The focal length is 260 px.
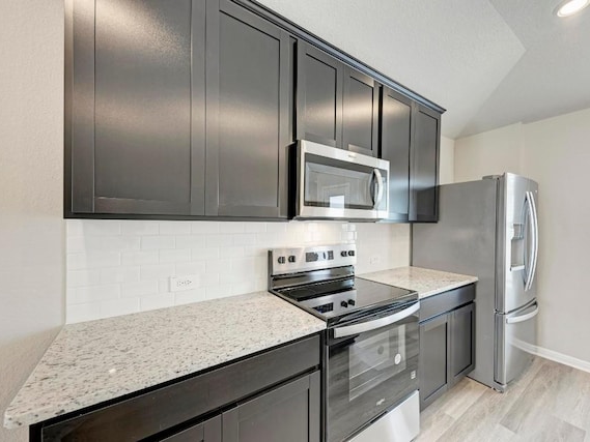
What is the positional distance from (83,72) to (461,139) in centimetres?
368

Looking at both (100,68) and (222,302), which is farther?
(222,302)

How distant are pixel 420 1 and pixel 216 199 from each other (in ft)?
5.78

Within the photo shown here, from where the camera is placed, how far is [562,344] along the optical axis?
2.51 metres

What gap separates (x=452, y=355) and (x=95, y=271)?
247 centimetres

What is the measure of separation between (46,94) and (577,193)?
3981 millimetres

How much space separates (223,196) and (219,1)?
93 centimetres

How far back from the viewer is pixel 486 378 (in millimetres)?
2171

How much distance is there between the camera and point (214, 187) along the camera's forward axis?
50.8 inches

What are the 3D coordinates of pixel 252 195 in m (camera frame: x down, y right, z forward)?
(-0.14, -0.22, 1.40)

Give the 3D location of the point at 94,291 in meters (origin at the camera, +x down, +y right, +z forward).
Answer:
(0.33, -0.94, 1.31)

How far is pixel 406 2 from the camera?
5.33 feet

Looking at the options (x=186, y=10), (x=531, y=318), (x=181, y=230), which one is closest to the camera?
(x=186, y=10)

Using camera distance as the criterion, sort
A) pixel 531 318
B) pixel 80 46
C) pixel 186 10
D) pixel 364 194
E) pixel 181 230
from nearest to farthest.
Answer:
pixel 80 46 < pixel 186 10 < pixel 181 230 < pixel 364 194 < pixel 531 318

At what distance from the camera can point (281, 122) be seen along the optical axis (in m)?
1.49

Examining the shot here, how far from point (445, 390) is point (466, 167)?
2520 millimetres

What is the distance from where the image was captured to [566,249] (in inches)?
98.1

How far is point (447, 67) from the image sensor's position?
2.13m

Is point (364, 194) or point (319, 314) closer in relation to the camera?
point (319, 314)

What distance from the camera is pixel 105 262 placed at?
1338 mm

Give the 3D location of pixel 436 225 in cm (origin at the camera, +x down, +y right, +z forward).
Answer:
(4, 140, 254)

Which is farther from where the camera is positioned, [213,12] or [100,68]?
[213,12]

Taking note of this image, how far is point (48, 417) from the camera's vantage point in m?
0.71
